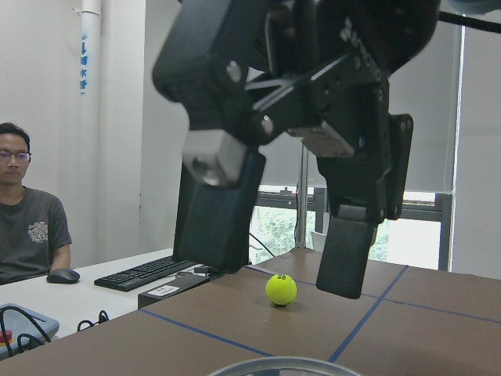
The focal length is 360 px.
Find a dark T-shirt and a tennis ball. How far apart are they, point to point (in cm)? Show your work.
Dark T-shirt: pixel (34, 225), depth ≈ 160.6 cm
Tennis ball: pixel (280, 289), depth ≈ 78.4 cm
Gap in the image plane ≈ 102.5 cm
Depth gap = 160.6 − 78.4 = 82.2 cm
Distance = √(gap in the image plane² + depth gap²) = √(102.5² + 82.2²) = 131.4 cm
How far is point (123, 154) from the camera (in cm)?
237.6
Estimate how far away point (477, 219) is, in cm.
214.2
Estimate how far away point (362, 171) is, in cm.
17.1
